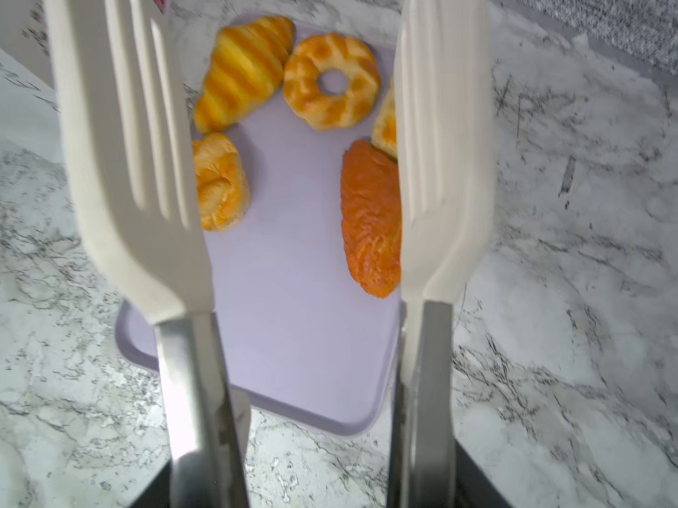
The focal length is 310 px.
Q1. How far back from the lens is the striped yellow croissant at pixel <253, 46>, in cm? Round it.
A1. 32 centimetres.

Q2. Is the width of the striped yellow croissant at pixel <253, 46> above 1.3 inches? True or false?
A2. True.

